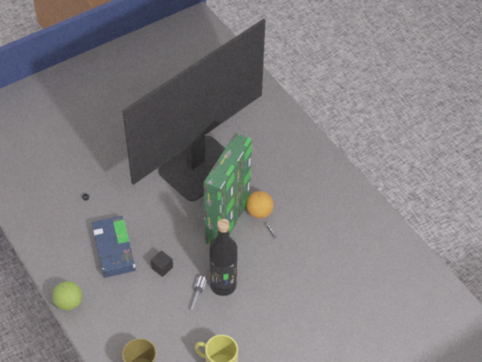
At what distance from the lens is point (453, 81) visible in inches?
163.39

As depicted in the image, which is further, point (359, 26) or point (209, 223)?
point (359, 26)

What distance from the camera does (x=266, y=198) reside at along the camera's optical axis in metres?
2.795

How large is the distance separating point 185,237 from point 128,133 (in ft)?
1.335

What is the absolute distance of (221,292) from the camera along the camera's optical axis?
2.662 meters

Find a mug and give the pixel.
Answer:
[219, 349]

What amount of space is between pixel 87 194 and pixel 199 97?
1.569 ft

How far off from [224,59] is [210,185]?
371 millimetres

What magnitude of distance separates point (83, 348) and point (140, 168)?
0.522 metres

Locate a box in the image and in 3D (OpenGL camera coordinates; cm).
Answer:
(113, 246), at (-36.6, -18.9, -272.7)

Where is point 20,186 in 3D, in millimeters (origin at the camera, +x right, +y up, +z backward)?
(-670, -17, -2896)

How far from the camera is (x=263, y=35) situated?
107.58 inches

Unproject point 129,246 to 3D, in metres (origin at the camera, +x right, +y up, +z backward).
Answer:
(-0.321, -0.187, -2.729)

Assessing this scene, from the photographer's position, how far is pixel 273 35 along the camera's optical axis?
4.305 meters

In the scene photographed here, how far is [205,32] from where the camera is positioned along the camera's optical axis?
3.312 m

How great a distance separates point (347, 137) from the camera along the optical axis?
3948mm

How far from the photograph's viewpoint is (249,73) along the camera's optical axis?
9.196 ft

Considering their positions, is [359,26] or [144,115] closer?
[144,115]

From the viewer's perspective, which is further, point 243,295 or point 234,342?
point 243,295
